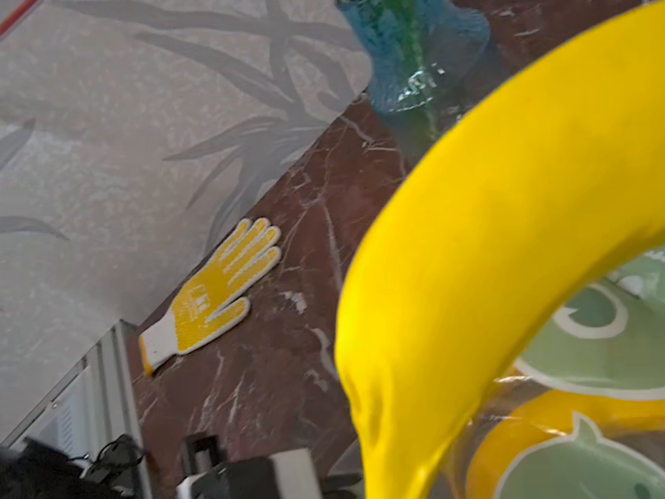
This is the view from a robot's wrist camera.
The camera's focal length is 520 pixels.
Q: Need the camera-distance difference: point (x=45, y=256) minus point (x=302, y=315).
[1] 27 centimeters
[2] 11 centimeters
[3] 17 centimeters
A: [3] 17 centimeters
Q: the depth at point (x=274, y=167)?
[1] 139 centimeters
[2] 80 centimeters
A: [2] 80 centimeters
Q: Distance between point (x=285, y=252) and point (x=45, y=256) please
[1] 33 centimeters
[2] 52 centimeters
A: [1] 33 centimeters
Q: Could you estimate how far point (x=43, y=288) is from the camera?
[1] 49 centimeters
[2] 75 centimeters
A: [2] 75 centimeters
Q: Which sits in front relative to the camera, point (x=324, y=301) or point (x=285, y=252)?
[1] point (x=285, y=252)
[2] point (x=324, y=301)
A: [2] point (x=324, y=301)
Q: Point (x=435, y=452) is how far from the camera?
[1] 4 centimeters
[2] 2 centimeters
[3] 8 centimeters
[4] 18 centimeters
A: [3] 8 centimeters
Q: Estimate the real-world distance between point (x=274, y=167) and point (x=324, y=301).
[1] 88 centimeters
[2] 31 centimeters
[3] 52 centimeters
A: [2] 31 centimeters
